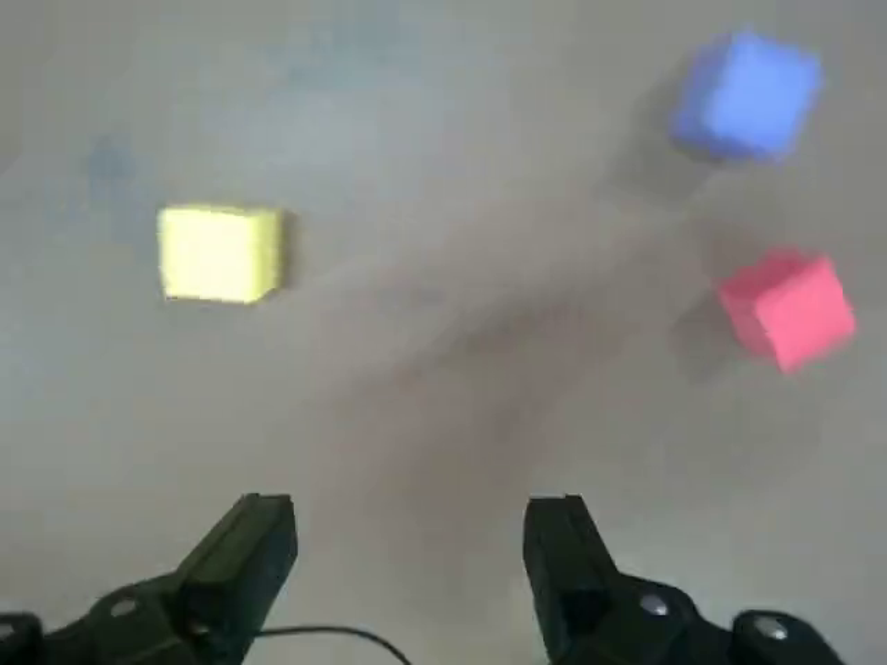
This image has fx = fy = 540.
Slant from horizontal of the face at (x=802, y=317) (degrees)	1
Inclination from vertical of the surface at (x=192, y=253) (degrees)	88
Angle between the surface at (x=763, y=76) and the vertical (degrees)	89
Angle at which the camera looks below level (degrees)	73
